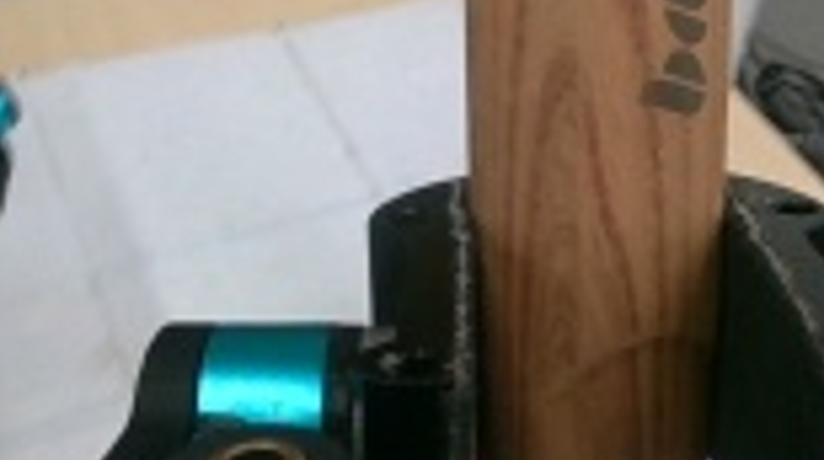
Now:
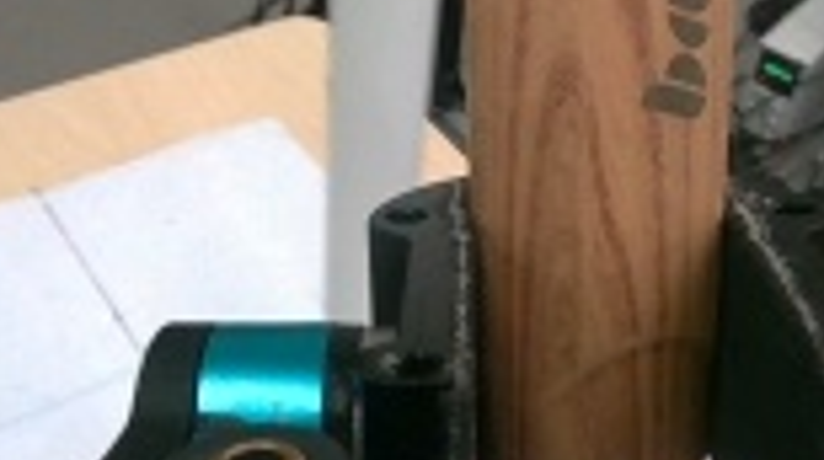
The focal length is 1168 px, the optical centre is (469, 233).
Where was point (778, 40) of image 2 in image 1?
out of view
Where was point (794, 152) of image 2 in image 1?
out of view
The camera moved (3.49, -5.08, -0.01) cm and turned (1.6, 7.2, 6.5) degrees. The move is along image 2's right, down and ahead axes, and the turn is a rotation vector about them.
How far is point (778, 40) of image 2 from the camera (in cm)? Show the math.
In image 1: out of view, so can't triangulate
Estimated depth ≈ 166.2 cm
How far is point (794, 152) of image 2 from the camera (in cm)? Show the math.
In image 1: out of view, so can't triangulate
Estimated depth ≈ 167.1 cm
